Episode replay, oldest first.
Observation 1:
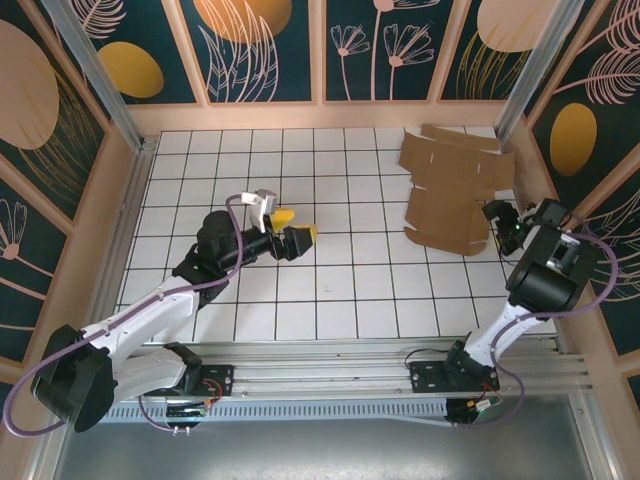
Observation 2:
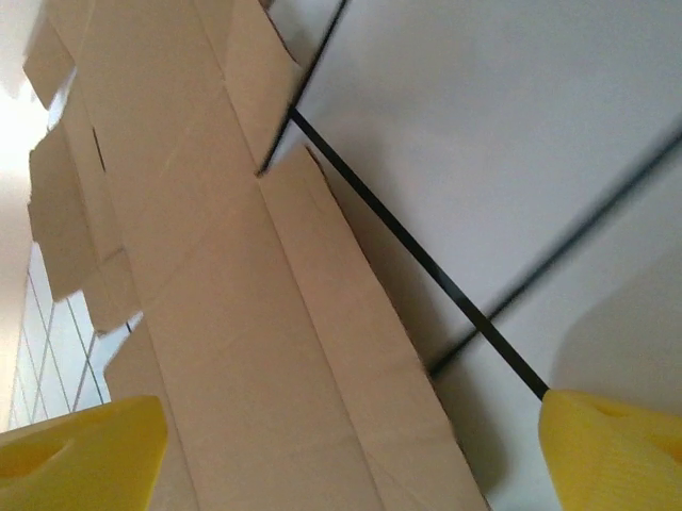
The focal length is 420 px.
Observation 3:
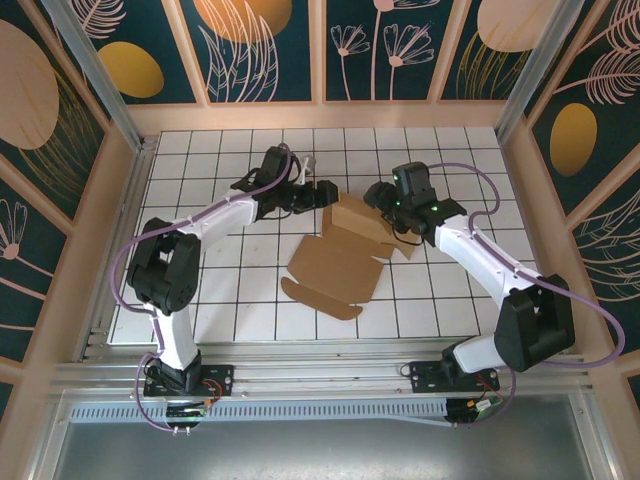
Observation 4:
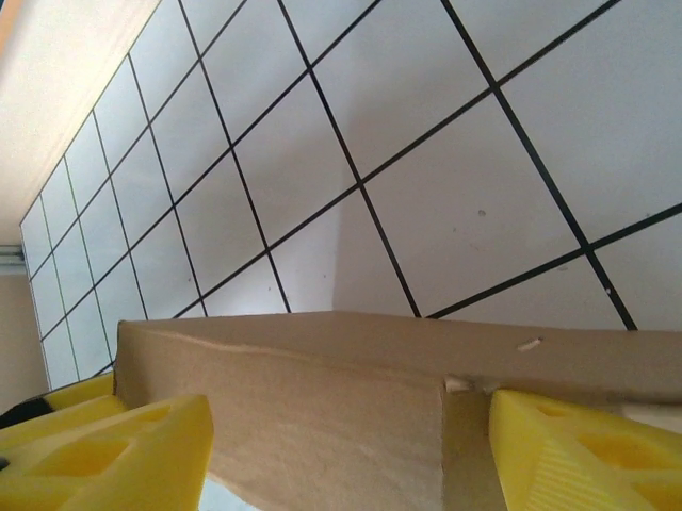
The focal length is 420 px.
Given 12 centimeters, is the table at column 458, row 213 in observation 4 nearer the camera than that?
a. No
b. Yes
a
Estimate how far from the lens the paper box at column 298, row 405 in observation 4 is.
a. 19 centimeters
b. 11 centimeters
b
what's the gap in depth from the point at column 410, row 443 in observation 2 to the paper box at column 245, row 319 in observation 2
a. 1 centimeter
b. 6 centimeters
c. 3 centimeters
b
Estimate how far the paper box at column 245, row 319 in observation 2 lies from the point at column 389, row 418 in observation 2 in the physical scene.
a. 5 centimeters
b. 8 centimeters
b
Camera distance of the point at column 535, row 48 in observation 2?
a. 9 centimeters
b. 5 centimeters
a
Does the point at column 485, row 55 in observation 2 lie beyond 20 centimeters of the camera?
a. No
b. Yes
a
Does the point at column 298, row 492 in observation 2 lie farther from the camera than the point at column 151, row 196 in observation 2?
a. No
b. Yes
a
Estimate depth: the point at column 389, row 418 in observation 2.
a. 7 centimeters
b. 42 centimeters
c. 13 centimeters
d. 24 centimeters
c
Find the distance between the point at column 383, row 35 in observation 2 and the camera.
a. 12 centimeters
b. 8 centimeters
a
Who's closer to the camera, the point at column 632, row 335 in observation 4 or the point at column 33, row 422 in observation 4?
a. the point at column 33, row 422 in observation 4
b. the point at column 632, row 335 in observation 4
a
